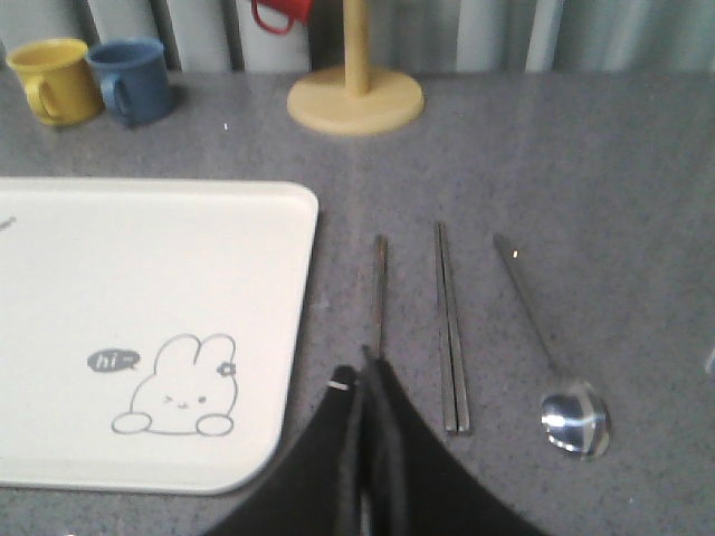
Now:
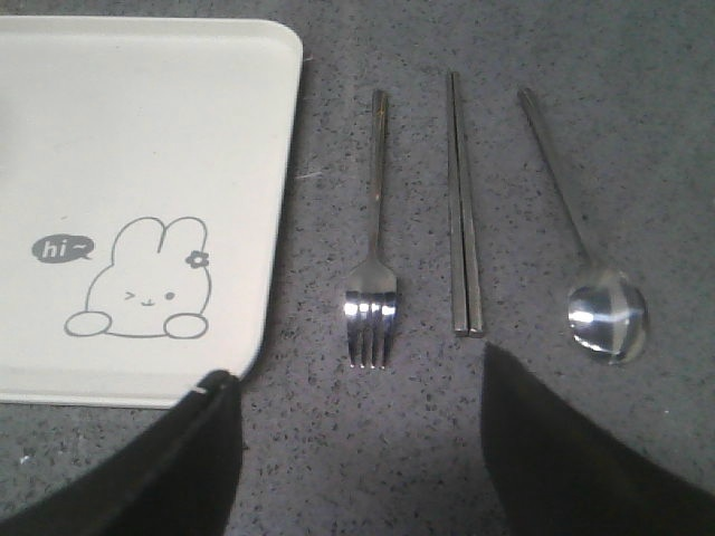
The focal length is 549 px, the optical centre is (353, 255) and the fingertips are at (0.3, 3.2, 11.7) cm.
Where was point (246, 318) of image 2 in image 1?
[266, 418]
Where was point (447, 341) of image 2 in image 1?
[439, 439]
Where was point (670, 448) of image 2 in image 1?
[635, 531]
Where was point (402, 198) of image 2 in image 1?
[399, 319]
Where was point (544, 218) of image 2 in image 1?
[519, 337]
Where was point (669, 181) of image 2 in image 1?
[623, 308]
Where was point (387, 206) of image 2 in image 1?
[387, 326]
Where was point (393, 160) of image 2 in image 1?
[392, 289]
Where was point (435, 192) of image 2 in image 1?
[426, 315]
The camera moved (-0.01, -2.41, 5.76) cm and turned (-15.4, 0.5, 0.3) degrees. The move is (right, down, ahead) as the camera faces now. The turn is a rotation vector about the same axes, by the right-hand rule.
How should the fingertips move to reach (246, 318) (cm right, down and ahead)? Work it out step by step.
Same point in image 1: (266, 418)
Lens distortion: small
Corrected for the turn = (266, 418) rotated by (15.4, -0.5, -0.3) degrees = (265, 266)
Disparity in y = 266 - 318 = -52 px
Pixels from centre = 266 - 255 = 11 px
Depth = (focal length * move down - pixels from centre * move ahead) / disparity = (549 * (-2.41) - 11 * 5.76) / (-52) = (-1323.09 - 63.36) / (-52) = -1386.45 / (-52) = 26.7 cm
Right of the camera = (x - centre x) * depth / focal length = (246 - 353) * 26.7 / 549 = -5.2 cm
Down from the camera = (y - centre y) * depth / focal length = (318 - 255) * 26.7 / 549 = 3.1 cm
From the fingertips = (right, down, depth) - fingertips = (-5.2, 3.1, 26.7) - (0.3, 3.2, 11.7) = (-5.5, -0.1, 15.0) cm
If I closed now, would that point be between the fingertips? no
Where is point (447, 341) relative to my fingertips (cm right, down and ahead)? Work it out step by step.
Same point in image 1: (439, 439)
Lens distortion: small
Corrected for the turn = (439, 439) rotated by (15.4, -0.5, -0.3) degrees = (430, 284)
Disparity in y = 284 - 341 = -57 px
Pixels from centre = 284 - 255 = 29 px
Depth = (focal length * move down - pixels from centre * move ahead) / disparity = (549 * (-2.41) - 29 * 5.76) / (-57) = (-1323.09 - 167.04) / (-57) = -1490.13 / (-57) = 26.1 cm
Right of the camera = (x - centre x) * depth / focal length = (447 - 353) * 26.1 / 549 = 4.5 cm
Down from the camera = (y - centre y) * depth / focal length = (341 - 255) * 26.1 / 549 = 4.1 cm
From the fingertips = (right, down, depth) - fingertips = (4.5, 4.1, 26.1) - (0.3, 3.2, 11.7) = (4.2, 0.9, 14.4) cm
If I closed now, would that point be between the fingertips? no
